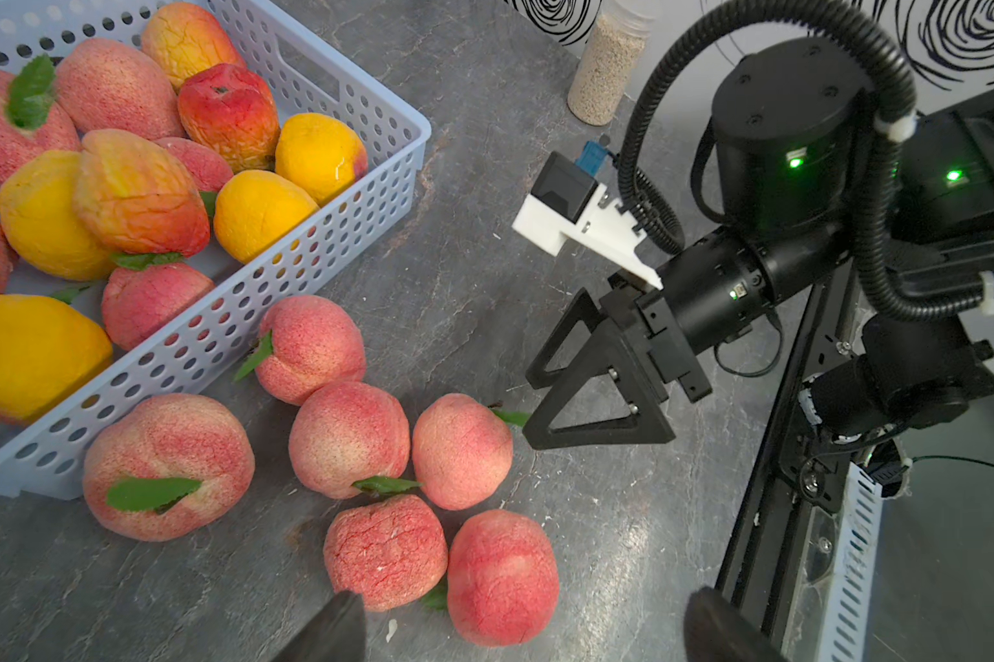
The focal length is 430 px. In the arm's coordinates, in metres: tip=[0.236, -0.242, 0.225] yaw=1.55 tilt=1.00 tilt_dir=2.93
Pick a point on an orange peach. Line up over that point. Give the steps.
Orange peach: pixel (137, 200)
Going straight down, the gripper lands at: (425, 612)
Gap right in the picture ≈ -0.190 m
Gap up in the picture ≈ 0.191 m
Picture right, in the arm's axes = (cos(yaw), sin(yaw)) = (cos(1.55), sin(1.55)) = (0.021, 1.000)
Picture up, in the arm's axes = (-sin(yaw), cos(yaw)) = (-1.000, 0.021)
Move = gap right × picture right + gap up × picture up = -0.190 × (0.021, 1.000) + 0.191 × (-1.000, 0.021) = (-0.195, -0.186) m
Target = tip + move = (0.236, -0.242) + (-0.195, -0.186) = (0.041, -0.428) m
Distance to move = √((-0.195)² + (-0.186)²) = 0.269 m
Lined up to begin with (within 0.02 m)? 0.269 ≥ 0.02, so no
